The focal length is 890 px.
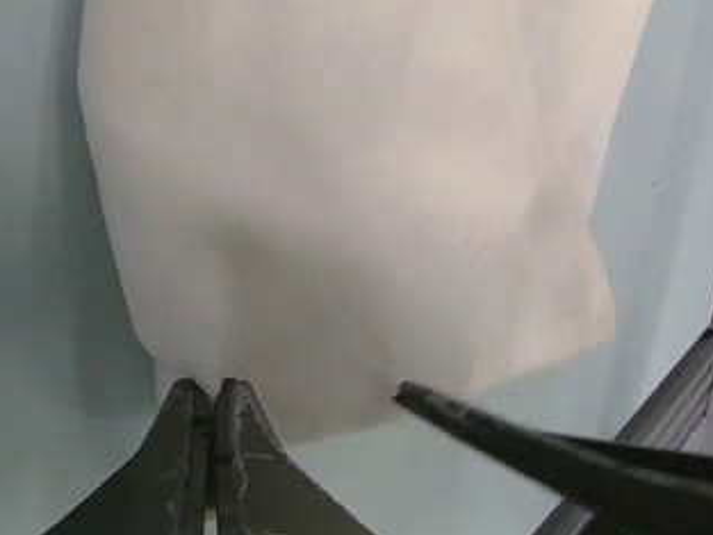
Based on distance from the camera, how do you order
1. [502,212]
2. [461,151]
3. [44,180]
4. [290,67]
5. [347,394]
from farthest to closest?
1. [502,212]
2. [461,151]
3. [347,394]
4. [290,67]
5. [44,180]

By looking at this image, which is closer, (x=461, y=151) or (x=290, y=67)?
(x=290, y=67)

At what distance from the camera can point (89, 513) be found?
0.284 ft

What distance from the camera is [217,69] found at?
5.91 inches

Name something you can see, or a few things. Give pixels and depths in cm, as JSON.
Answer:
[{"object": "napkin", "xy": [377, 85], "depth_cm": 19.1}]

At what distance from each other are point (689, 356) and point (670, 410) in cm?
7.8

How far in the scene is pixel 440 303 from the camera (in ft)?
0.734

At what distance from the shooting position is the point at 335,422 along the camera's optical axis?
0.196 meters

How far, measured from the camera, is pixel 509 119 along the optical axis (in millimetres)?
243

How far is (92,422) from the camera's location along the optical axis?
15.2 centimetres

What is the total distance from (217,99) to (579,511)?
0.404 meters

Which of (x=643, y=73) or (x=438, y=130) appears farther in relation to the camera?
(x=643, y=73)

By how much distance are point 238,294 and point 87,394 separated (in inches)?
1.34

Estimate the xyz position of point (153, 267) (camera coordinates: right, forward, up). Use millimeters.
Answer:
(-34, 147, 0)

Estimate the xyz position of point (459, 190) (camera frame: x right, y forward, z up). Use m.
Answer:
(0.025, 0.227, 0.019)

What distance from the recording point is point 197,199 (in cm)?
15.1

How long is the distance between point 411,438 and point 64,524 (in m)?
0.213

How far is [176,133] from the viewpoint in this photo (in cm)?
14.4
